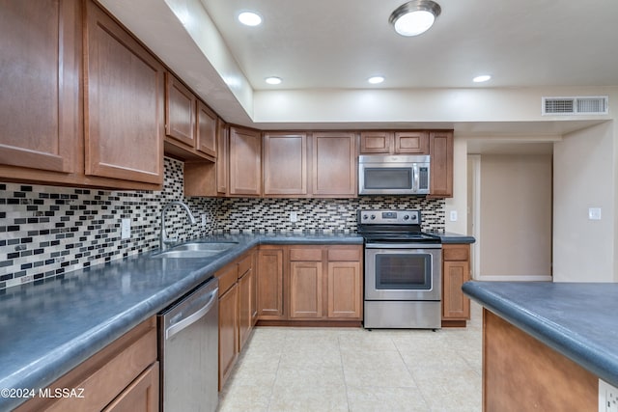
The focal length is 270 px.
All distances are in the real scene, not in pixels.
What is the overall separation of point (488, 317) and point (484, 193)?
3.93 metres

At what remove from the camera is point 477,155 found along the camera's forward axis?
14.2 feet

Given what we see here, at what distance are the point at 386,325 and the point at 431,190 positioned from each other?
4.92 ft

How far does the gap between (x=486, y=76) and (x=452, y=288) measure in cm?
204

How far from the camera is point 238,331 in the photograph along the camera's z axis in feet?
6.57

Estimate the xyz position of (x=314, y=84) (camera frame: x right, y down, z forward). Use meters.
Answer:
(0.05, -1.20, 2.66)

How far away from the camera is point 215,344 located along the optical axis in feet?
5.01

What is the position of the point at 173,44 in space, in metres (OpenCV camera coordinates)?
(-0.71, -0.85, 1.42)

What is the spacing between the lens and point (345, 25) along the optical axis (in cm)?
178

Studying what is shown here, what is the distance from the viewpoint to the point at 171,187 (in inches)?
89.8

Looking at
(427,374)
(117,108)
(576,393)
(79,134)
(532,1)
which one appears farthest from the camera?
(427,374)

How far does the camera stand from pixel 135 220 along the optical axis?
1817mm

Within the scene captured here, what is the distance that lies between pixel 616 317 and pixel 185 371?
1500 millimetres

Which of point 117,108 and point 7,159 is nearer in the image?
point 7,159

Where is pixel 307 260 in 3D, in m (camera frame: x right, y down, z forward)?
(-0.01, 0.54, 2.71)

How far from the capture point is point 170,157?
2268 mm

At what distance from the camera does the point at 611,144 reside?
2.69m

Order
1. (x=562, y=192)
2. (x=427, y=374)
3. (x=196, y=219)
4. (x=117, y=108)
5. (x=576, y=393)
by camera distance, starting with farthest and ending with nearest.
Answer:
1. (x=562, y=192)
2. (x=196, y=219)
3. (x=427, y=374)
4. (x=117, y=108)
5. (x=576, y=393)

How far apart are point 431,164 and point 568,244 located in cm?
190

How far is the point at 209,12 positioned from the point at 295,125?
139 centimetres

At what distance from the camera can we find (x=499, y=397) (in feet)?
3.32

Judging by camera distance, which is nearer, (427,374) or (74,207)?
(74,207)
